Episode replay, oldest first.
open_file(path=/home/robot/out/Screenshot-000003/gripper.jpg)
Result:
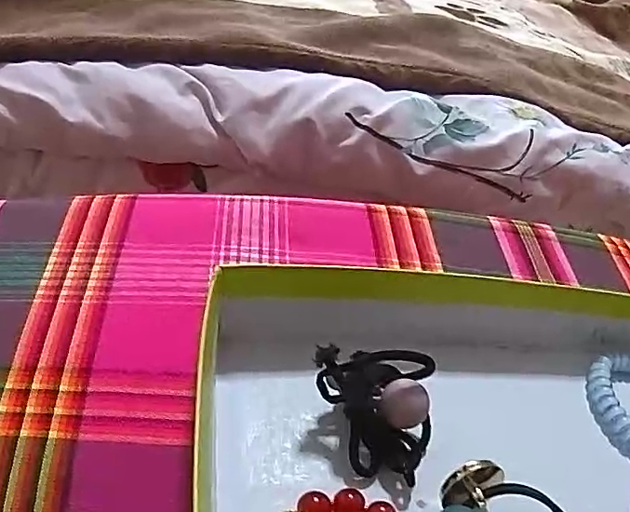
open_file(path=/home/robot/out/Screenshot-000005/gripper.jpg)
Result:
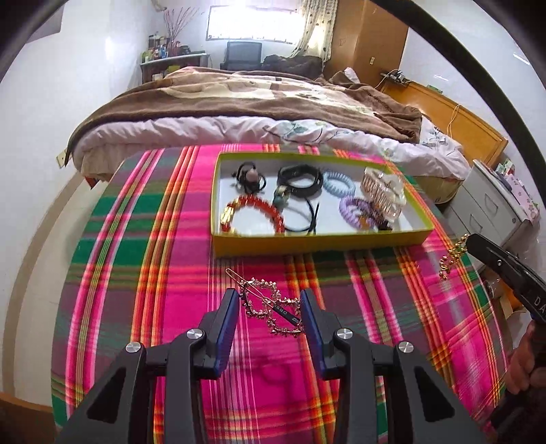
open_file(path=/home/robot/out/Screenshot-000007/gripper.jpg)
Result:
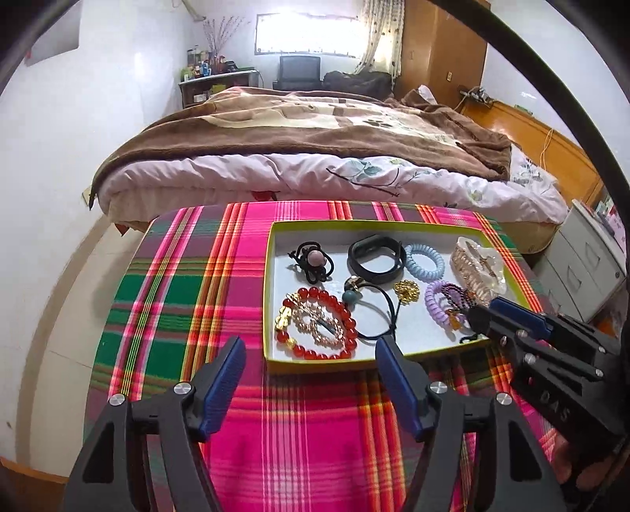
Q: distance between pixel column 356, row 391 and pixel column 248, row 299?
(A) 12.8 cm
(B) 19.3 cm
A
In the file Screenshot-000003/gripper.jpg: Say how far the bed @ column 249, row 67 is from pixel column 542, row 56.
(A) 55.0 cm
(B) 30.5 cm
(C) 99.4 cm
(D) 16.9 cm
A
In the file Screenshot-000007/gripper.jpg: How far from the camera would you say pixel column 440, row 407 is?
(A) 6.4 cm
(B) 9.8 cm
A
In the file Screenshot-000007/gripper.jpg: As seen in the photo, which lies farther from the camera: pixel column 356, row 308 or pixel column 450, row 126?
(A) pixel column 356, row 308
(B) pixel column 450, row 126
B
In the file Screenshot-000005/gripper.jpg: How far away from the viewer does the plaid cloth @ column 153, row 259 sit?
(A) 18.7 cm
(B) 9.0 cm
A
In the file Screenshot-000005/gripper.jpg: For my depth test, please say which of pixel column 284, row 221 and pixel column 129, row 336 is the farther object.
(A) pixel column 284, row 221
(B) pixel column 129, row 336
A
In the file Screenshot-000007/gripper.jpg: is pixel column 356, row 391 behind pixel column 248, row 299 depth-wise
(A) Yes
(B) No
B
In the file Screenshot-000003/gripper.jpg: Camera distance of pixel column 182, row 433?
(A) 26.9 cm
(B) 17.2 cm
B
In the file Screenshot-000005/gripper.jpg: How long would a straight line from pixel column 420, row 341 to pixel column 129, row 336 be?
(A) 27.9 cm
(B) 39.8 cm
A
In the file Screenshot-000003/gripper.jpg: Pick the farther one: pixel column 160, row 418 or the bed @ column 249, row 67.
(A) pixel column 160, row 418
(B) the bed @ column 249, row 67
B
